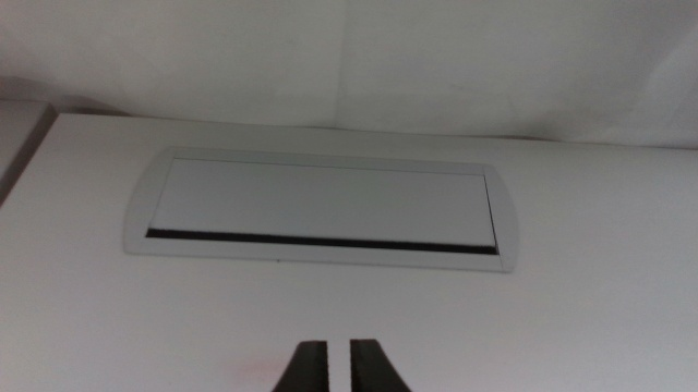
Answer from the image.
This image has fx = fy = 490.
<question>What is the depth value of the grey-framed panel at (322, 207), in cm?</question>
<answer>Seen from the camera, the grey-framed panel at (322, 207) lies at a depth of 46.5cm.</answer>
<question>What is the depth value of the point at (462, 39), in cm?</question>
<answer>Seen from the camera, the point at (462, 39) lies at a depth of 42.3cm.</answer>
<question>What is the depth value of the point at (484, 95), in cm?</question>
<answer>Seen from the camera, the point at (484, 95) lies at a depth of 47.5cm.</answer>
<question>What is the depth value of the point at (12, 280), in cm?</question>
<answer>Seen from the camera, the point at (12, 280) lies at a depth of 40.0cm.</answer>
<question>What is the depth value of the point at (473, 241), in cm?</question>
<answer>Seen from the camera, the point at (473, 241) lies at a depth of 44.5cm.</answer>
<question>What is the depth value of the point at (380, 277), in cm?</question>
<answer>Seen from the camera, the point at (380, 277) lies at a depth of 41.5cm.</answer>
